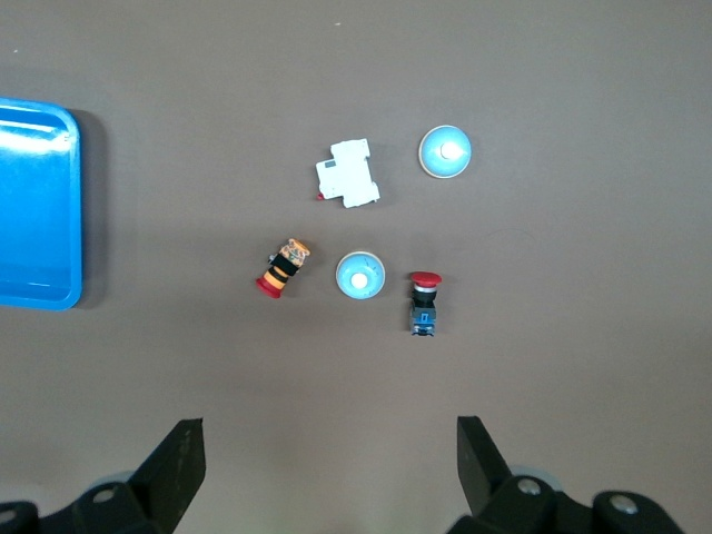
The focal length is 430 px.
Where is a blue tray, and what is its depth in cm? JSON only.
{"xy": [40, 175], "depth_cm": 56.1}
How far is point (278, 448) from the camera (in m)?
0.629
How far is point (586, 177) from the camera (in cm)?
54.3
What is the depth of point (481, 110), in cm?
53.2
